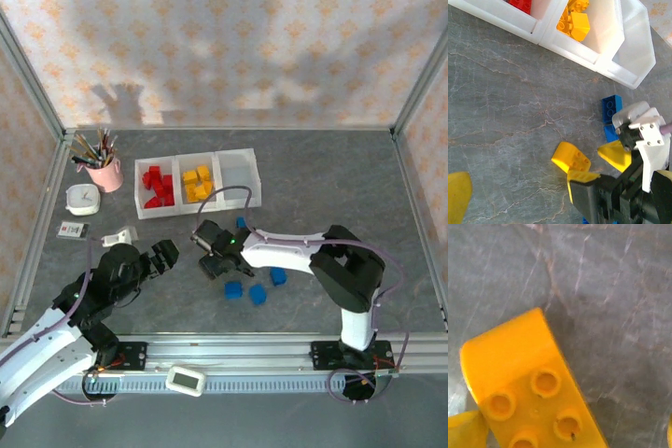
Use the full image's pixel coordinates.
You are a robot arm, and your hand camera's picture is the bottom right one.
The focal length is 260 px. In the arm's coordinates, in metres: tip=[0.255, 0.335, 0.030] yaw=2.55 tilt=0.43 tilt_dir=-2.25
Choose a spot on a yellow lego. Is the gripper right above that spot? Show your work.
Yellow lego: pixel (531, 401)
Going straight down, the gripper lands at: (578, 423)
Error right in the picture ≈ -0.015 m
Error up in the picture ≈ 0.010 m
Picture right, in the arm's axes = (cos(yaw), sin(yaw)) = (cos(2.55), sin(2.55)) = (-0.830, 0.558)
Picture up, in the arm's axes = (-sin(yaw), cos(yaw)) = (-0.558, -0.830)
Move = error right * picture right + error up * picture up = -0.015 * (-0.830, 0.558) + 0.010 * (-0.558, -0.830) = (0.007, -0.017) m
Goal = tip + move = (0.255, 0.335) + (0.007, -0.017) = (0.262, 0.318) m
Length of the move = sqrt(0.007^2 + (-0.017)^2) = 0.018 m
Lined up (within 0.02 m)? 0.018 < 0.02, so yes
